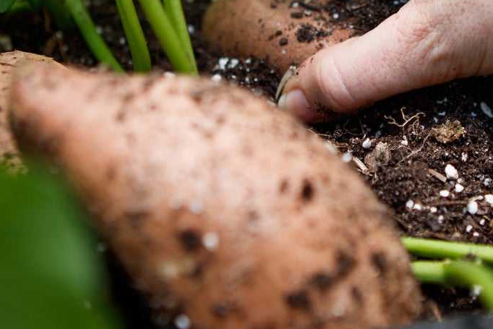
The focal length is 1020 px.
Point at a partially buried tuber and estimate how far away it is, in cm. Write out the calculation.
Location: (219, 207)
Opposite edges: (18, 79), (407, 322)
Size in pixels = sqrt((407 - 18)^2 + (322 - 79)^2) = 459 px
Physical size: about 14.8 cm
Depth = focal length * physical size / size in pixels = 1020 * 14.8 / 459 = 32.9 cm
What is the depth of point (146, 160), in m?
0.324
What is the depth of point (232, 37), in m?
0.497
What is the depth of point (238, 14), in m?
0.498
